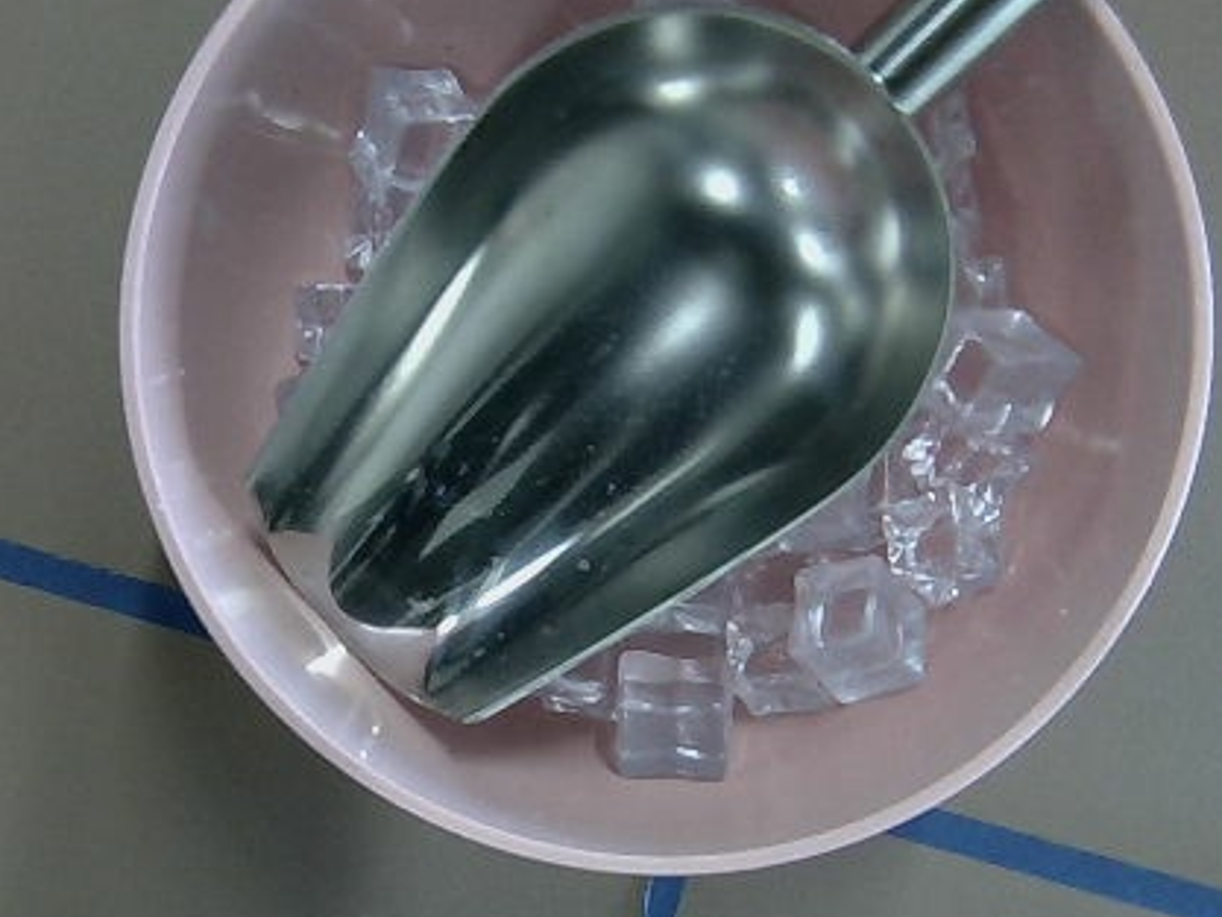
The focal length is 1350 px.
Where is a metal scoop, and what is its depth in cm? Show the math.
Location: (652, 317)
Edges: (485, 118), (905, 417)
Size in the image = sqrt((905 - 485)**2 + (417 - 118)**2) = 516 px
Actual size ~ 9.6 cm
Depth = focal length * actual size / size in the image = 1350 * 9.6 / 516 = 25.1 cm
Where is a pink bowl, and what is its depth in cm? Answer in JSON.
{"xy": [1088, 191], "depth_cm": 27.3}
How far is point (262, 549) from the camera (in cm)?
27.6
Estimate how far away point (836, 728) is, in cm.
29.4
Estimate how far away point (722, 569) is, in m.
0.263
